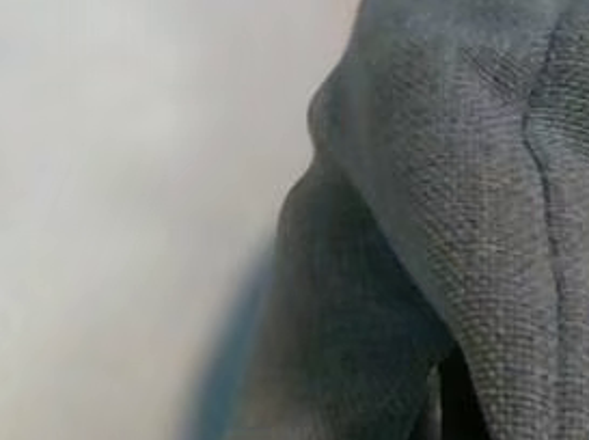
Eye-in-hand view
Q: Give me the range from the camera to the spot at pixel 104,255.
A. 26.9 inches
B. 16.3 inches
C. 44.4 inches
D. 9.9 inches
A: D
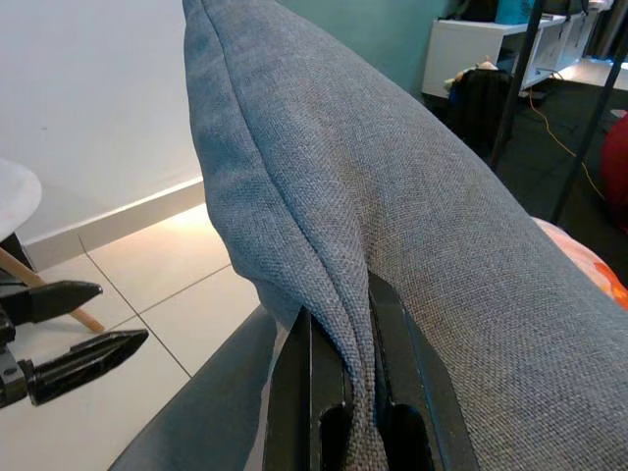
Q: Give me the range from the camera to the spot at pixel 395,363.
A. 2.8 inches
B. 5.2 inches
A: A
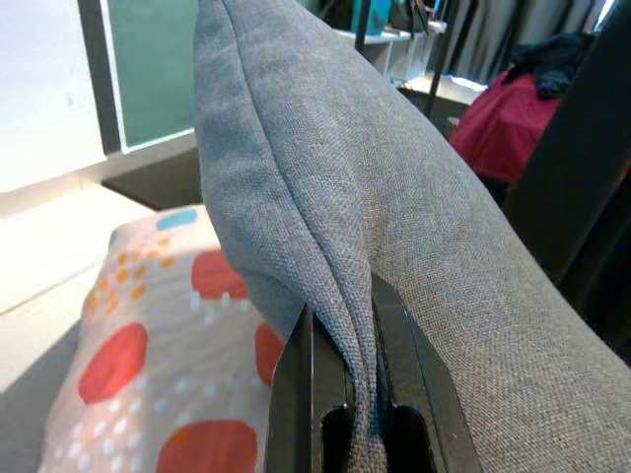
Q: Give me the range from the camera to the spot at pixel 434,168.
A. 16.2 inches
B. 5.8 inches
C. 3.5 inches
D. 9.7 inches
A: B
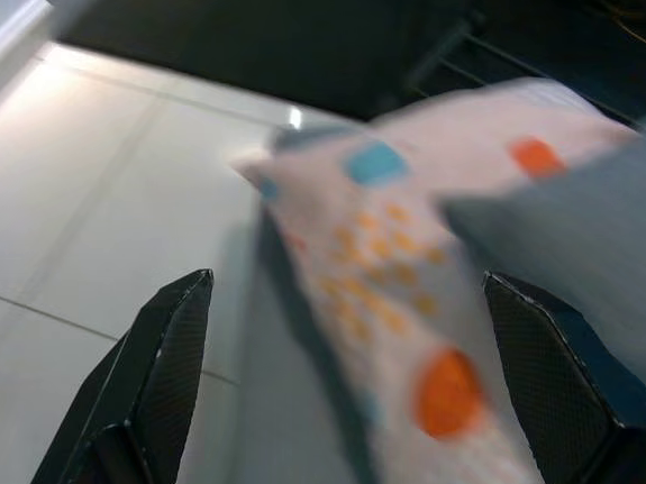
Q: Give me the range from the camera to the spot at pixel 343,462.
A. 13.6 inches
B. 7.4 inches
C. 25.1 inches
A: A
